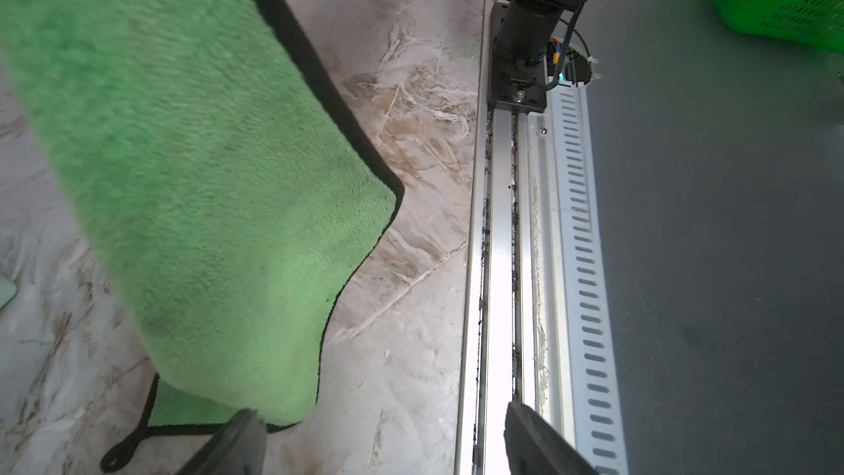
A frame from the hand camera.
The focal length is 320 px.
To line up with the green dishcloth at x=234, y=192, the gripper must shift left.
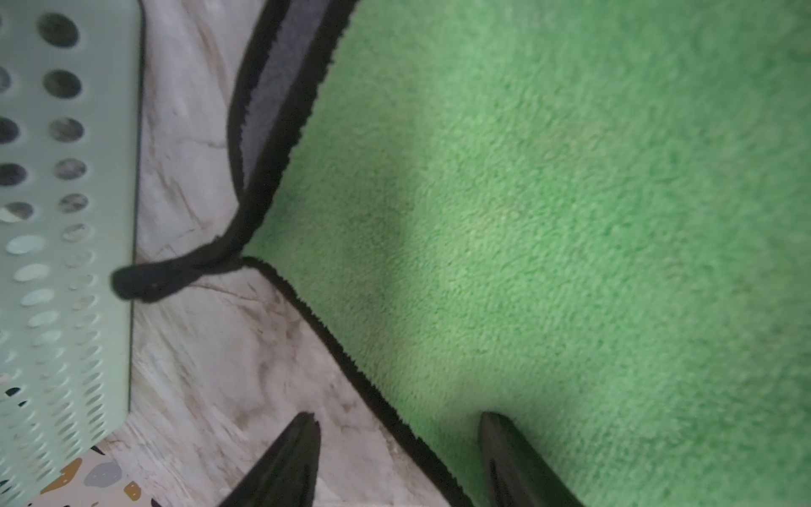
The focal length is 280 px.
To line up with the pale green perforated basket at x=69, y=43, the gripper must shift left.
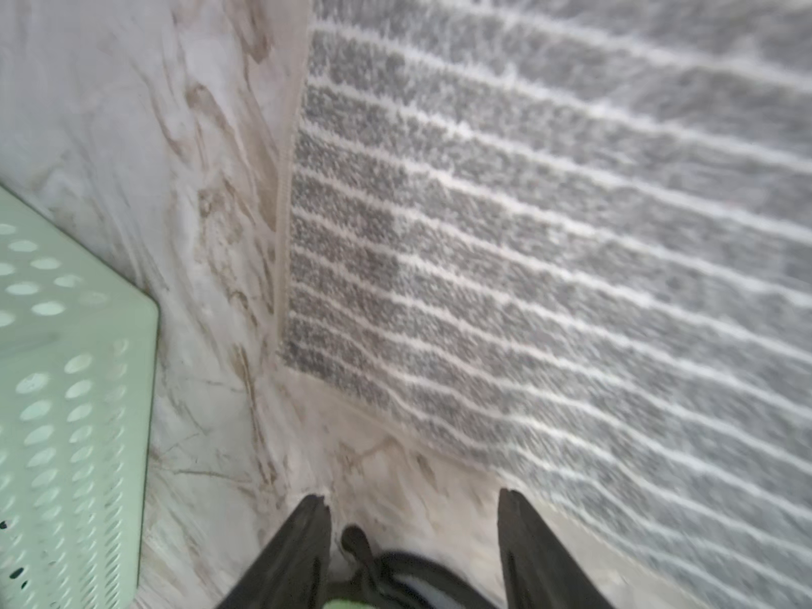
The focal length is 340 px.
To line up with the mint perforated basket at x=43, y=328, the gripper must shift left.
